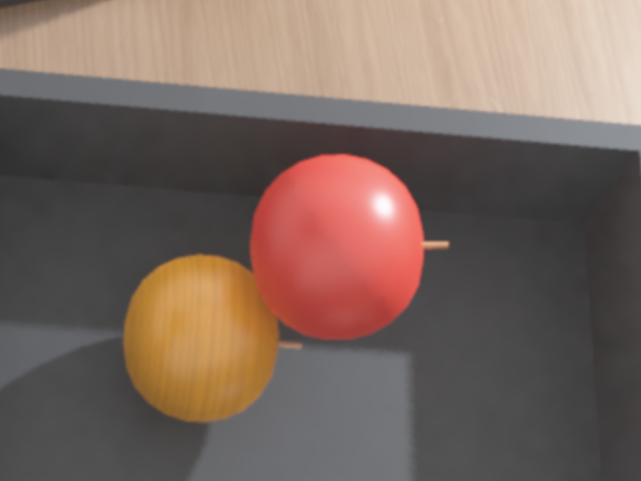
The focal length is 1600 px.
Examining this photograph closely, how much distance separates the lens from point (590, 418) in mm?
709

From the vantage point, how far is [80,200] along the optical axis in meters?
0.71

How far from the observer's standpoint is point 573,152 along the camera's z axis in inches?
27.04

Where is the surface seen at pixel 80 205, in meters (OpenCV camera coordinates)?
(-0.107, -0.016, 0.707)

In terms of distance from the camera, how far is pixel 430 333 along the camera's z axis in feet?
2.33

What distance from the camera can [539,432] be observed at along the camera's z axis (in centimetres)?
70.1

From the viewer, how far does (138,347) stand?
630 mm

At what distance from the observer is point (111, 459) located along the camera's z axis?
26.01 inches

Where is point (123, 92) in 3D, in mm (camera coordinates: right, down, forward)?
(-81, -61, 652)

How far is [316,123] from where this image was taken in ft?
2.18

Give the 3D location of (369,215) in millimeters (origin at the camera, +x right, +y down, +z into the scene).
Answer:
(18, -9, 603)

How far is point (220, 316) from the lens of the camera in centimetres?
62.3
